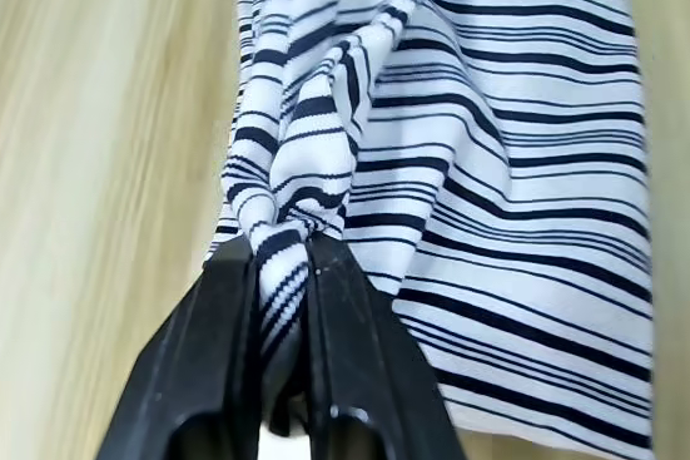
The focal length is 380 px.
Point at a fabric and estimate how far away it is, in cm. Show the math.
Pixel: (440, 100)
Opposite edges: (223, 182), (645, 182)
Span in the image = 645 − 223 = 422 px
Real span ≈ 12.7 cm
Depth = focal length × real span / span in the image = 380 × 12.7 / 422 = 11.4 cm
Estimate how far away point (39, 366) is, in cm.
17.7
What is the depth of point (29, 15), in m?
0.260
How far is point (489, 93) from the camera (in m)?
0.130
